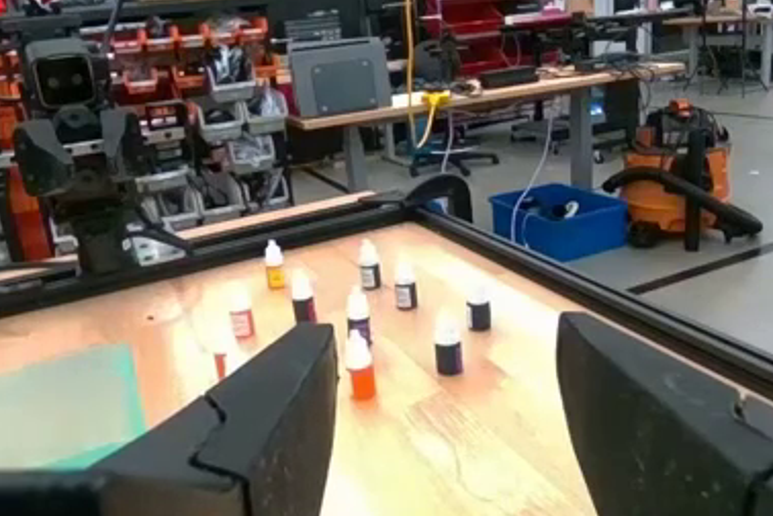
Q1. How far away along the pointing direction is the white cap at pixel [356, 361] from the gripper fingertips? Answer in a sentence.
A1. Counting only the direction the gripper points, the white cap at pixel [356, 361] is ahead of the jaw tips by 29.2 cm.

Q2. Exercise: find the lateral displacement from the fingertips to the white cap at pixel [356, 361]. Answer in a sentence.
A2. The TCP must translate sideways to align with the white cap at pixel [356, 361], by 3.1 cm to the left.

